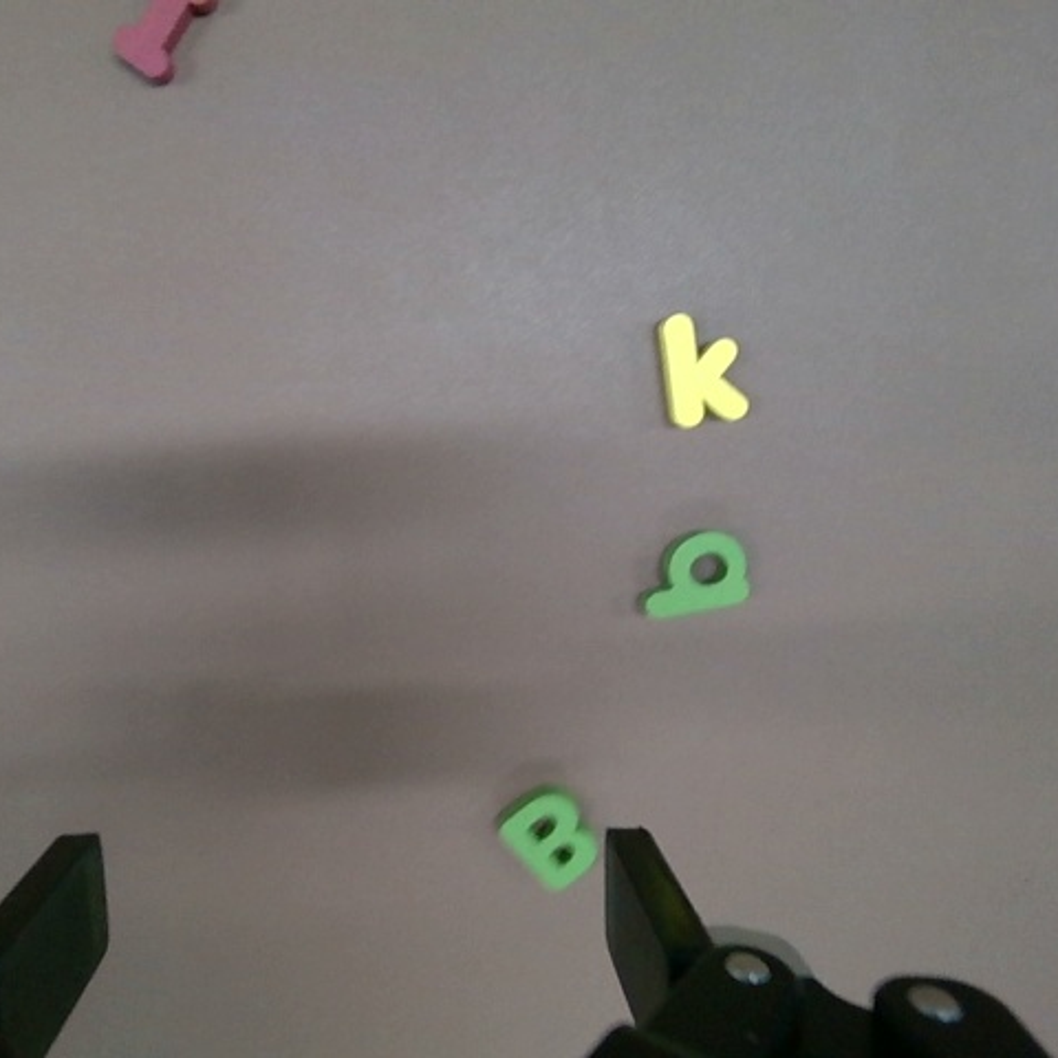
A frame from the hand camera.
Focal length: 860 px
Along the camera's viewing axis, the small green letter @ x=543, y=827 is eleven inches out.
